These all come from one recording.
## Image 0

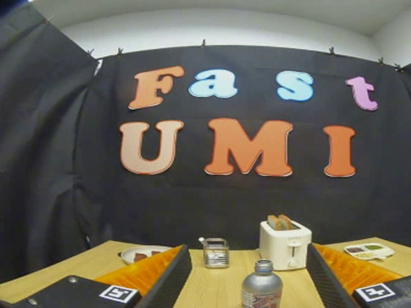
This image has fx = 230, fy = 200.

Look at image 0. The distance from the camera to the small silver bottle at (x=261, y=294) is 31.6 cm.
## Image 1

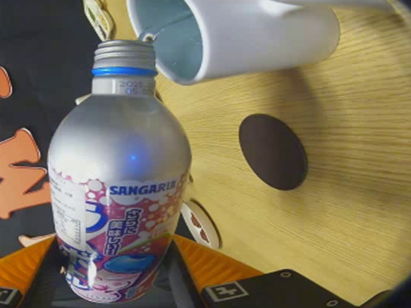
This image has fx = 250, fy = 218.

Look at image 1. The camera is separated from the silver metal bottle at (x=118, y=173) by 8.3 cm.
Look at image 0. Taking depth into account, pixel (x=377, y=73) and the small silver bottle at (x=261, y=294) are 141.0 cm apart.
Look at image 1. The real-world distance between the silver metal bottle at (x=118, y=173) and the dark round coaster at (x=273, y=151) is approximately 19.7 cm.
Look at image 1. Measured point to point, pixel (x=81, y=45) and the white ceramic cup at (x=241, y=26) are 83.9 cm apart.
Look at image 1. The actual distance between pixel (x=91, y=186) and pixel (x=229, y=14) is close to 9.3 cm.
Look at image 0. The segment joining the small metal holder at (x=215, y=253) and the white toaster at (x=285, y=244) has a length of 25.7 cm.
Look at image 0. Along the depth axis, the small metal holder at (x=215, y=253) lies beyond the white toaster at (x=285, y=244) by 12.5 cm.
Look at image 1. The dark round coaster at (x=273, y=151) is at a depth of 25.1 cm.
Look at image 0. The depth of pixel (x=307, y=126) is 99.0 cm.
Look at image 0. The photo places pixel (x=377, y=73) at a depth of 97.7 cm.
